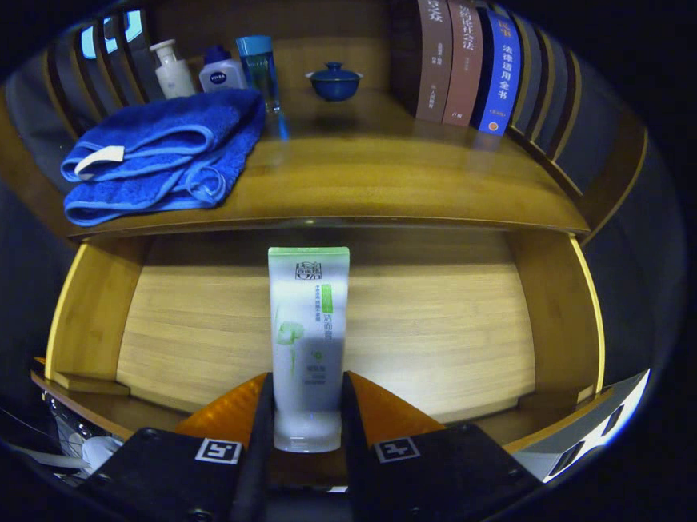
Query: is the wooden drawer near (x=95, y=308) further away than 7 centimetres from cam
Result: Yes.
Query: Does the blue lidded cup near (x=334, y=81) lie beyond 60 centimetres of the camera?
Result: No.
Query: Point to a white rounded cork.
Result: No white rounded cork in this image.
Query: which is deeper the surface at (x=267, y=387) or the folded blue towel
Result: The folded blue towel.
